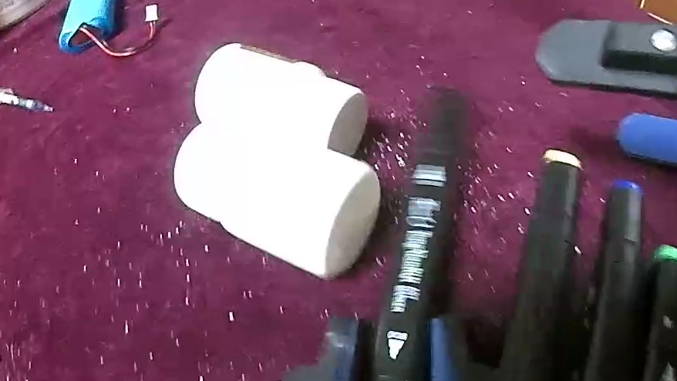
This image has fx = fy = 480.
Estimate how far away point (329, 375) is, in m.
0.09
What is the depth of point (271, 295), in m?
0.14
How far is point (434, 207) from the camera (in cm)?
14.4
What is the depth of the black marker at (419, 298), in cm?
13.1
